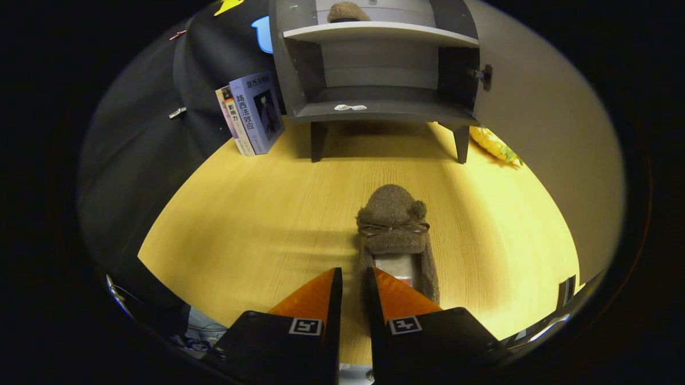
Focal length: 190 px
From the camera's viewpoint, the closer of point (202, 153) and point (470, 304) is point (470, 304).
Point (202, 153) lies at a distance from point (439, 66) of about 42.8 in.
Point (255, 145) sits 18.0 in from the camera.
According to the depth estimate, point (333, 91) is 17.8 in from the camera.
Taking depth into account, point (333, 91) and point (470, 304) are 24.0 in apart.
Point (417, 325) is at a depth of 2.3 in.
